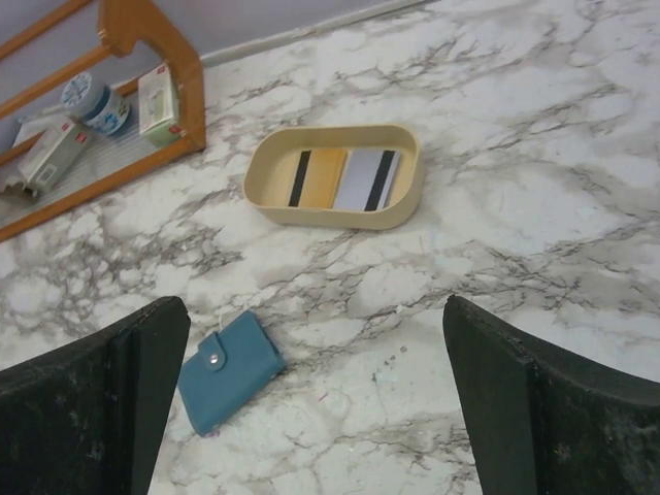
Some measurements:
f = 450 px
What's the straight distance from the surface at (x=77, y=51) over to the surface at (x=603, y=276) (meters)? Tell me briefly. Close to 0.617 m.
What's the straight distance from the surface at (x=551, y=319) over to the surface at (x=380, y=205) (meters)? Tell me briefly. Close to 0.184 m.
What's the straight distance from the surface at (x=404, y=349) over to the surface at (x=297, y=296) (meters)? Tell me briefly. Close to 0.123 m.
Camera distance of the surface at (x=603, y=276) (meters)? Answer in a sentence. The surface at (x=603, y=276) sits about 0.354 m away.
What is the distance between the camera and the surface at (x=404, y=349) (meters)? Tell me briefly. Estimated at 0.390 m.
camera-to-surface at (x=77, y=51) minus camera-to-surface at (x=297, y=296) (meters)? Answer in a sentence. That's about 0.088 m.
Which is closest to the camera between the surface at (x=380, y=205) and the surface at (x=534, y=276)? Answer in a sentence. The surface at (x=534, y=276) is the nearer one.
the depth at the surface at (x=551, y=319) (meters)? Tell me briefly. Roughly 0.356 m.
